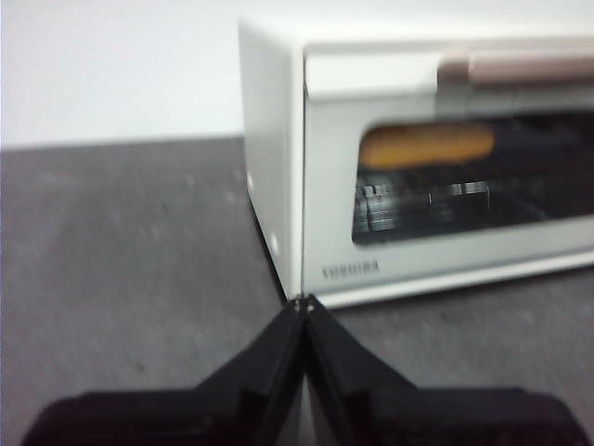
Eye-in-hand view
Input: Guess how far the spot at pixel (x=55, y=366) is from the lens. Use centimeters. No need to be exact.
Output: 28 cm.
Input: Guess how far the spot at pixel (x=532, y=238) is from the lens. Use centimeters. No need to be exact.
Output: 32 cm.
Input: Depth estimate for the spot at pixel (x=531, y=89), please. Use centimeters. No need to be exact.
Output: 25 cm.
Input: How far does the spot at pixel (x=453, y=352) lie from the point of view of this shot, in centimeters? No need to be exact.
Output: 30 cm.
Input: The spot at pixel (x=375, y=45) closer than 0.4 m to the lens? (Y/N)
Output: Y.
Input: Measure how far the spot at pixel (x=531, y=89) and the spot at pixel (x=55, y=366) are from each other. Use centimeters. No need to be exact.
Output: 35 cm.
